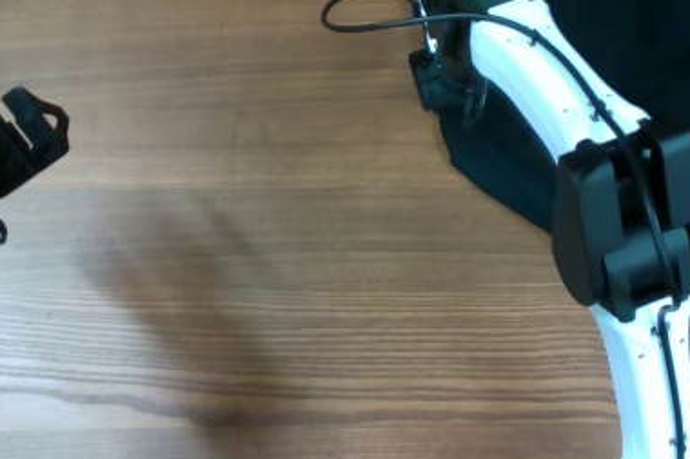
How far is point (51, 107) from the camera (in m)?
0.736
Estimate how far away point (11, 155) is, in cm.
67.9
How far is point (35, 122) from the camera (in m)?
0.688
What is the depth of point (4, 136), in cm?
67.4
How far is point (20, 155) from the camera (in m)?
0.678
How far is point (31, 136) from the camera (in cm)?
69.3
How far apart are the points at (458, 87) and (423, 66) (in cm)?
4.9
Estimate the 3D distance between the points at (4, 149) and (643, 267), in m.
0.509
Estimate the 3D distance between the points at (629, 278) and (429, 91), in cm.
36.4
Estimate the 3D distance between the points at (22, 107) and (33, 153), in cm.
4.0
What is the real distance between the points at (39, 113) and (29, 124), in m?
0.012
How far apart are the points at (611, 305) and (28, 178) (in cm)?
47.4
